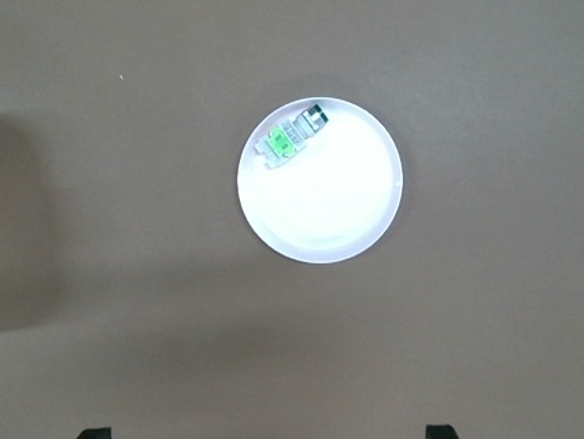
Operator: Report the depth value at the pink plate located at (336,207).
Robot: Roughly 0.605 m from the viewpoint.
Operator: Estimate depth: the spot at pixel (296,434).
Robot: Its depth is about 0.638 m.
Operator: i need the depth for the spot at pixel (410,78)
Robot: 0.594 m.
Operator: Camera-to-spot at pixel (198,419) range?
Robot: The camera is 0.645 m from the spot at pixel (198,419).
Operator: What's the distance from my viewpoint to the spot at pixel (343,72)?
Robot: Its depth is about 0.598 m.
Operator: Estimate how far from the lens the spot at pixel (339,284) is.
Robot: Estimated at 0.619 m.
Operator: How far away from the viewer does the spot at pixel (82,195) sit?
Robot: 0.630 m, roughly.
